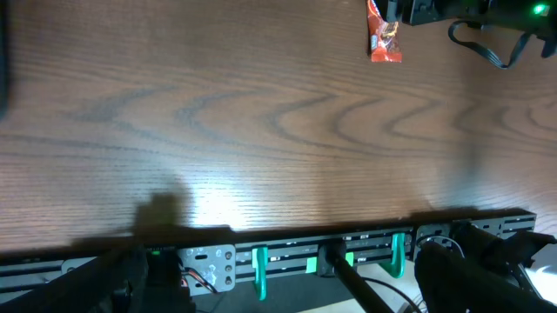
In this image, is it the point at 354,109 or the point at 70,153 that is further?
the point at 354,109

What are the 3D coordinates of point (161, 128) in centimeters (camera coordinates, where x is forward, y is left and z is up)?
(35.2, 14.9, 3.6)

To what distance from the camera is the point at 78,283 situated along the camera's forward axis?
0.07 meters

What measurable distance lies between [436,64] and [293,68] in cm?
24.2

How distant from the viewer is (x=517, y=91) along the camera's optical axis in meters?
0.51

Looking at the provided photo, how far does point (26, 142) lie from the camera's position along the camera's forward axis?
31.5 cm

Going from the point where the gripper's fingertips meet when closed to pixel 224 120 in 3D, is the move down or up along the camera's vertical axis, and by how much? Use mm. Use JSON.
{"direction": "up", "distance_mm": 82}

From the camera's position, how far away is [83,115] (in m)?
0.33

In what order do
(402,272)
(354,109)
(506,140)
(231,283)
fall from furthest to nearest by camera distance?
(506,140) > (402,272) > (354,109) > (231,283)

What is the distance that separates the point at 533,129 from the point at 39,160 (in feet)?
2.61

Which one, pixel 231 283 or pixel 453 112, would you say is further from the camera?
pixel 453 112

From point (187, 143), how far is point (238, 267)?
0.18m

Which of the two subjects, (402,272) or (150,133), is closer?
(150,133)

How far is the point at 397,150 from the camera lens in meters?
0.46

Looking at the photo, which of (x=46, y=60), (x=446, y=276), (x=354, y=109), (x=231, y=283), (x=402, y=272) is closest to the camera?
(x=446, y=276)

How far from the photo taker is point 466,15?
257mm

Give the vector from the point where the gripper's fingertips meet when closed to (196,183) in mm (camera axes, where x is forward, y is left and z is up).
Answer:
(281, 111, -2)

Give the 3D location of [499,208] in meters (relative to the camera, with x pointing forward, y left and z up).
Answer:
(0.550, -0.431, -0.101)

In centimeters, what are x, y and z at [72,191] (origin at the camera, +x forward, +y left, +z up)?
(33.7, 25.0, -4.2)

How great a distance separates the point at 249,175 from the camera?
0.40 m

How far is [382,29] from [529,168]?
1.415ft

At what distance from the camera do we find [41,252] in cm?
33.8

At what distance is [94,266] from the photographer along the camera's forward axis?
0.07 metres

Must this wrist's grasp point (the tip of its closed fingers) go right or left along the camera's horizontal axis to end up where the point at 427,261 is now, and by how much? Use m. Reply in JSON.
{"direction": "right", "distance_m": 0.048}

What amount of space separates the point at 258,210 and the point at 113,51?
0.27 metres

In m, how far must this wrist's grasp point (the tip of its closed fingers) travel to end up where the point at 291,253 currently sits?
0.34

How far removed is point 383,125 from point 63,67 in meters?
0.43
